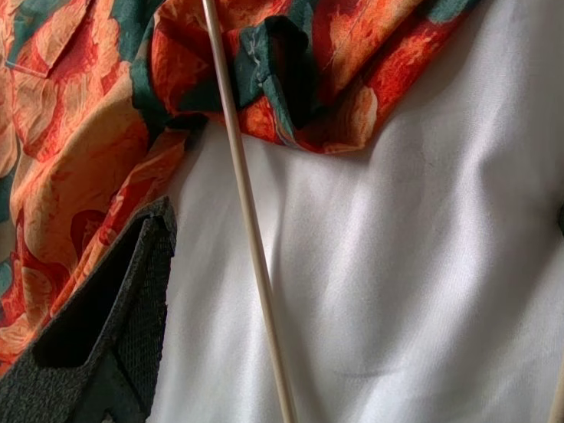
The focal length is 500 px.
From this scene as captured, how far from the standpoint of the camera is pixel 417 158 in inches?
4.99

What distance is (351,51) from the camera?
0.14 meters

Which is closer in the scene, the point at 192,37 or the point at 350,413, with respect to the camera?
the point at 350,413

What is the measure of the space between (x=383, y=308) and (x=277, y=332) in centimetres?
3.9

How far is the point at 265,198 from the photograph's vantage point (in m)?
0.17

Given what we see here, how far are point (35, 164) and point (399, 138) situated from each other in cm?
18.7

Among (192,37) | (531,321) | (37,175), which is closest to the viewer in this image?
(531,321)

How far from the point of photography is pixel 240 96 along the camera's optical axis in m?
0.17

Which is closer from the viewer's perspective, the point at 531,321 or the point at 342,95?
the point at 531,321

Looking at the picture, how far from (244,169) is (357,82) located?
0.05 m

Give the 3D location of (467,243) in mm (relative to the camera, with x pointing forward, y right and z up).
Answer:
(117, 46, -8)

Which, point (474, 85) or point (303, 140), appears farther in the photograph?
point (303, 140)

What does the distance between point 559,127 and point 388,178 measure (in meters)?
0.04

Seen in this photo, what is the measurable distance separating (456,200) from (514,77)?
32 millimetres

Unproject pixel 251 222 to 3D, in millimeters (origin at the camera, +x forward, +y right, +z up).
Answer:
(164, -10, -4)

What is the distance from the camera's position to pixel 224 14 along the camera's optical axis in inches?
7.00

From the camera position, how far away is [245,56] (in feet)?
0.55

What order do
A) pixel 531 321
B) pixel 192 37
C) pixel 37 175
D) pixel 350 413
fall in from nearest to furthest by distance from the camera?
pixel 531 321
pixel 350 413
pixel 192 37
pixel 37 175

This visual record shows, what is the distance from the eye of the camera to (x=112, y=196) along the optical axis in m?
0.21

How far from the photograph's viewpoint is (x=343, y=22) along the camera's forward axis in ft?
0.47

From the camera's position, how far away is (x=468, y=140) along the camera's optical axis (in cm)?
11.8

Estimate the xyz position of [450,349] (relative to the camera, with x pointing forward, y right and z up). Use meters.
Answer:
(0.117, 0.042, -0.034)

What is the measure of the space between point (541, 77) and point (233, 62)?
10.1 cm
